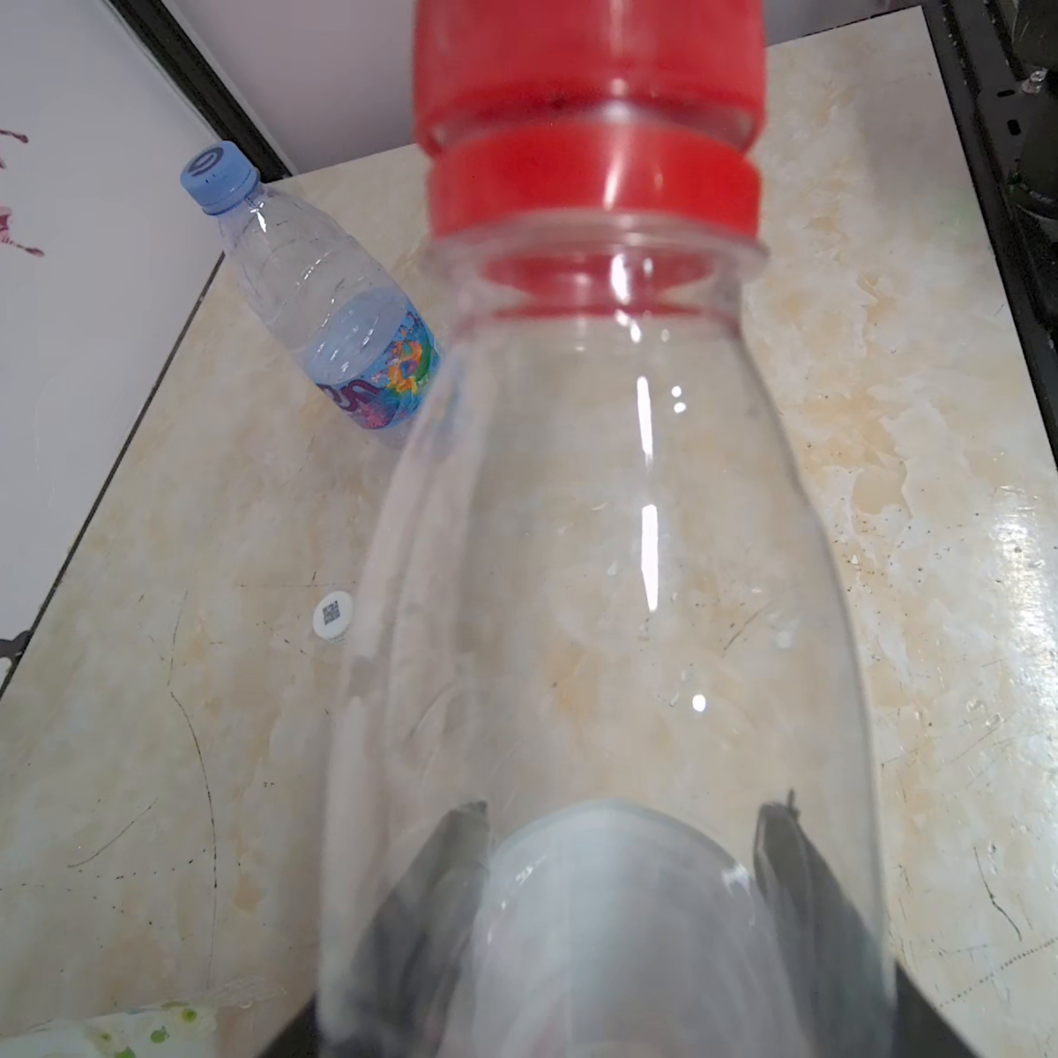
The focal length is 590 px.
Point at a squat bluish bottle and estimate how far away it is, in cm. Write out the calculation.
Pixel: (343, 311)
Edge pixels: (265, 324), (358, 243)
Size in the image = √((358 − 265)² + (324 − 243)²) = 123 px
Real size ≈ 6.8 cm
Distance = focal length × real size ÷ size in the image = 590 × 6.8 ÷ 123 = 32.6 cm
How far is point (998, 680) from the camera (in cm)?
26.6
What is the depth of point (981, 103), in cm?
41.4
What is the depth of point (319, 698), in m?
0.36
